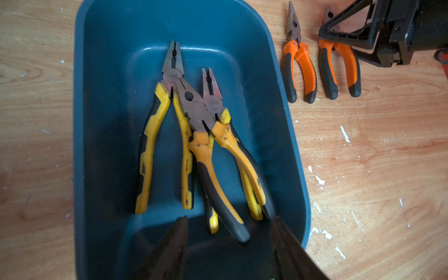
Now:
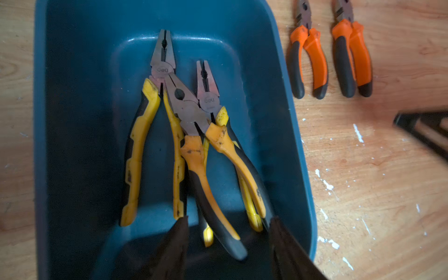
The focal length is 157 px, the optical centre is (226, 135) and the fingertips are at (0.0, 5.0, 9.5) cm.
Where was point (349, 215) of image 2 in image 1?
[340, 208]
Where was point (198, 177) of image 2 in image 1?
[206, 168]
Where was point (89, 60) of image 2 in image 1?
[110, 66]
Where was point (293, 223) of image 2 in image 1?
[290, 213]
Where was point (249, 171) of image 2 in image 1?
[250, 163]
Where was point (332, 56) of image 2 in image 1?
[319, 66]
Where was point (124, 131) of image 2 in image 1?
[138, 128]
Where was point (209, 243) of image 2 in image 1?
[215, 230]
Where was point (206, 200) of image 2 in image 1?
[214, 188]
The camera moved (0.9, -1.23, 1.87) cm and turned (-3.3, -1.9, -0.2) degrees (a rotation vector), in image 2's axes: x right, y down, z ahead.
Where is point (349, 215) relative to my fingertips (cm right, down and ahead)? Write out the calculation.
Match in image 1: (340, 208)
Lens distortion: small
Corrected for the turn = (340, 208) rotated by (3.3, 1.9, 0.2) degrees = (345, 199)
Disparity in y = 199 - 215 = -16 px
Pixels from centre = 199 - 135 = 64 px
Depth = (focal length * move down - pixels from centre * move ahead) / disparity = (157 * (-1.23) - 64 * 1.87) / (-16) = (-193.11 - 119.68) / (-16) = -312.79 / (-16) = 19.5 cm
Right of the camera: about 15.4 cm
Down from the camera: about 9.4 cm
From the fingertips = (right, down, depth) - fingertips = (15.4, 9.4, 19.5) - (0.0, 5.0, 9.5) = (15.4, 4.4, 10.0) cm
Between the fingers? no
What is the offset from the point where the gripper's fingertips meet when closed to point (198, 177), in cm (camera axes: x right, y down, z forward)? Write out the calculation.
Match in image 1: (206, 168)
Lens distortion: small
Corrected for the turn = (206, 168) rotated by (3.3, 1.9, 0.2) degrees = (211, 158)
Disparity in y = 158 - 177 = -19 px
Pixels from centre = 158 - 135 = 23 px
Depth = (focal length * move down - pixels from centre * move ahead) / disparity = (157 * (-1.23) - 23 * 1.87) / (-19) = (-193.11 - 43.01) / (-19) = -236.12 / (-19) = 12.4 cm
Right of the camera: about -2.1 cm
Down from the camera: about 3.1 cm
From the fingertips = (right, down, depth) - fingertips = (-2.1, 3.1, 12.4) - (0.0, 5.0, 9.5) = (-2.1, -1.9, 2.9) cm
Between the fingers? no
